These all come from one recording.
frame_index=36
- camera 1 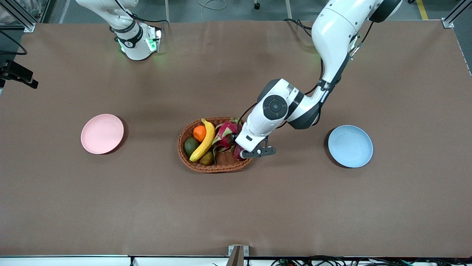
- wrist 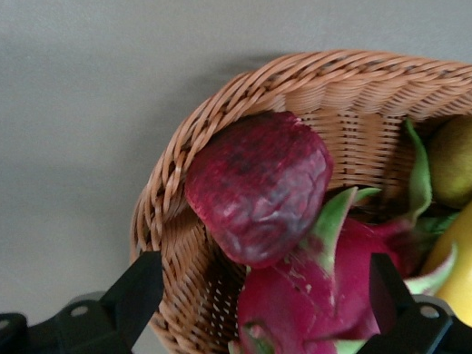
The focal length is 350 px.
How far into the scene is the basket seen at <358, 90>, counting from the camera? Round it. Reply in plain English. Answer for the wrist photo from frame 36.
Its depth is about 9 in.
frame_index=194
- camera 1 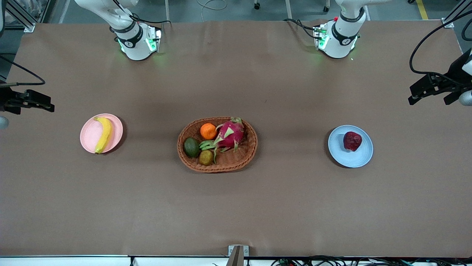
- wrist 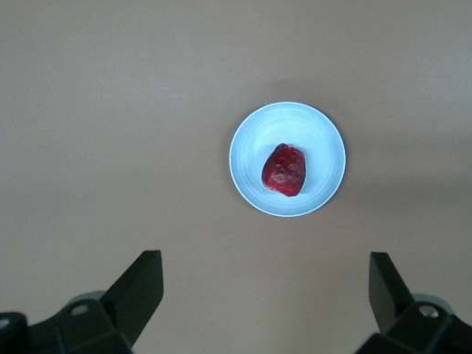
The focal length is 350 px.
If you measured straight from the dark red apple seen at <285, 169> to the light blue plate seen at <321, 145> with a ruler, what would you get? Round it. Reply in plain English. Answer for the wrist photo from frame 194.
About 4 in, straight-line.
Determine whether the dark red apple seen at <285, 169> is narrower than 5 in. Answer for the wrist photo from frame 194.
Yes.
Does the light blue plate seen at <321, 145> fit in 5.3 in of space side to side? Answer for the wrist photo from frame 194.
No.
